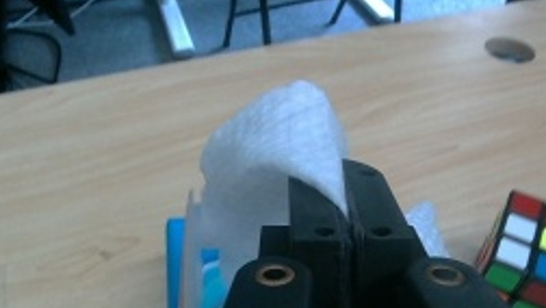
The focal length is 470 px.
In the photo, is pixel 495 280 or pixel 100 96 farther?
pixel 100 96

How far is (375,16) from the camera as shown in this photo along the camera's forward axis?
168.3 centimetres

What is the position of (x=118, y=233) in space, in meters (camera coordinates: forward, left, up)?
(0.305, 0.100, -0.051)

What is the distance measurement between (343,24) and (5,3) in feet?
4.062

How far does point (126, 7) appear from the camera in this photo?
1.816 meters

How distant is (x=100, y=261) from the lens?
28.9 centimetres

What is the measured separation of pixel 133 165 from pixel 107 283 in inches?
3.92

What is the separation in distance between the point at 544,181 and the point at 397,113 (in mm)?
124

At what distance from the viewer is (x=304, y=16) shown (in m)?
1.732

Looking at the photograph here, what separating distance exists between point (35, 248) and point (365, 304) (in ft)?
0.912

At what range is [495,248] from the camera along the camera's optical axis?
9.00 inches

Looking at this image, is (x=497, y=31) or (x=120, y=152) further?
(x=497, y=31)

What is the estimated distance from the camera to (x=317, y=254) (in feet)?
0.244

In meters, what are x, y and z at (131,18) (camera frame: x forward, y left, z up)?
(1.754, 0.512, 0.488)

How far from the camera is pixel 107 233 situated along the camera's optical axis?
305 millimetres

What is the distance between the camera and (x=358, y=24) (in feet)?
5.540

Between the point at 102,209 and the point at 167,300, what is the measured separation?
0.097 metres

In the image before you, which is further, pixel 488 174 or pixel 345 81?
pixel 345 81

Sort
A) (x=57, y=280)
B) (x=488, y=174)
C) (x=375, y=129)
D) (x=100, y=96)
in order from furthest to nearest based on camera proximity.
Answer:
(x=100, y=96)
(x=375, y=129)
(x=488, y=174)
(x=57, y=280)

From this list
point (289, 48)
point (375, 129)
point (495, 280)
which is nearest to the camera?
point (495, 280)

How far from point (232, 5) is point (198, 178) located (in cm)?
119.7

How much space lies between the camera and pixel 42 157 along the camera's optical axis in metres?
0.357

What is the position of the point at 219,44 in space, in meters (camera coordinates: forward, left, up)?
(1.609, 0.176, 0.364)
